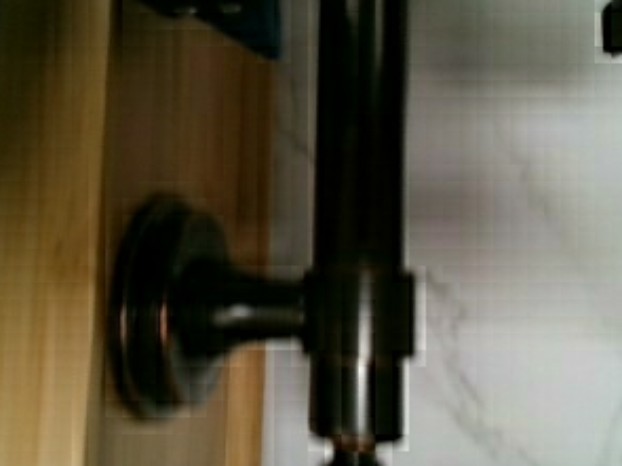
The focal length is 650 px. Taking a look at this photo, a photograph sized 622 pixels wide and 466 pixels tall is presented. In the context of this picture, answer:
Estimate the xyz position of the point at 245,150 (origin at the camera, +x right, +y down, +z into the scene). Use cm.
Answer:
(-2.2, -2.7, 21.5)

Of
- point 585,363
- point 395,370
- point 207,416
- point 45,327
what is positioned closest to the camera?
point 45,327

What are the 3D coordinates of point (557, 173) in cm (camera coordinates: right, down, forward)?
(8.5, -2.0, 22.4)

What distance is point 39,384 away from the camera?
4.28 inches

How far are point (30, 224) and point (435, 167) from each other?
0.505 ft

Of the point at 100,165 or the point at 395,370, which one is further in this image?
the point at 395,370

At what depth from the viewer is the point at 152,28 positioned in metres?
0.147

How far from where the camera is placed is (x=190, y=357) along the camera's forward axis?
140 mm

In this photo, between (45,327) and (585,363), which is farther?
(585,363)

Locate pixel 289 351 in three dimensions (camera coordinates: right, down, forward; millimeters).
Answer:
(-7, 42, 232)

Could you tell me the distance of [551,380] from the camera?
0.219 m

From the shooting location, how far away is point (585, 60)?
22.6 centimetres

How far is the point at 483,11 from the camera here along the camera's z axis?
23.4 centimetres

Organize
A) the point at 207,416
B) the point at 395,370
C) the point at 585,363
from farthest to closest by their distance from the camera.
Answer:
1. the point at 585,363
2. the point at 207,416
3. the point at 395,370

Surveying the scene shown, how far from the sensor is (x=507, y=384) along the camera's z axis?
0.725 feet

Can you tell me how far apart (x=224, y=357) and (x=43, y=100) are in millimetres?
69

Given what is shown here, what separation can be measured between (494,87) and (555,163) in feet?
0.112

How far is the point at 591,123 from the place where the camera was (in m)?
0.224

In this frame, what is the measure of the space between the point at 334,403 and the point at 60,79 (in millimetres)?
84

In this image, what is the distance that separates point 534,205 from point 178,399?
143 mm

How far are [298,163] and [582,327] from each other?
113mm

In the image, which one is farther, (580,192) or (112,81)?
(580,192)

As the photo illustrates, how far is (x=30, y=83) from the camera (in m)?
0.115
